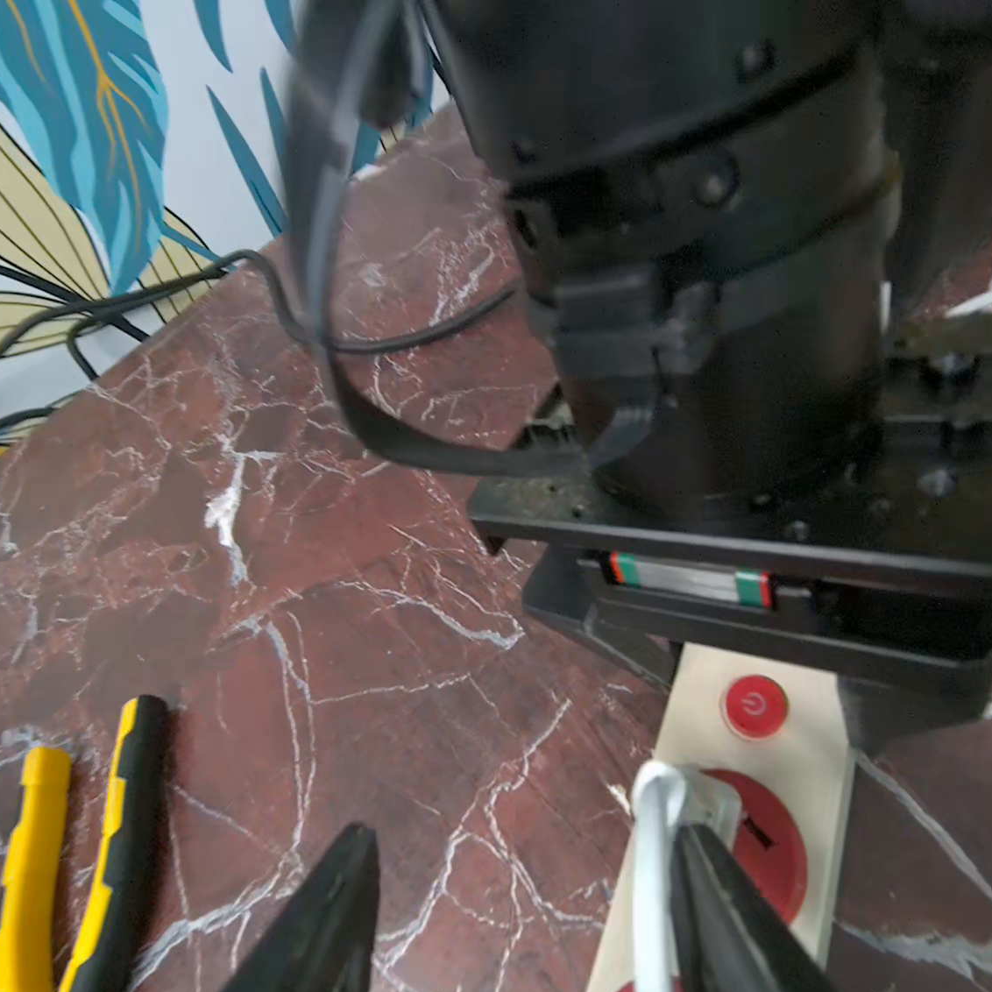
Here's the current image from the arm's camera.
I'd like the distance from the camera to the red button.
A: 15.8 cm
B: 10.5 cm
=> A
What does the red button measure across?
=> 1.6 cm.
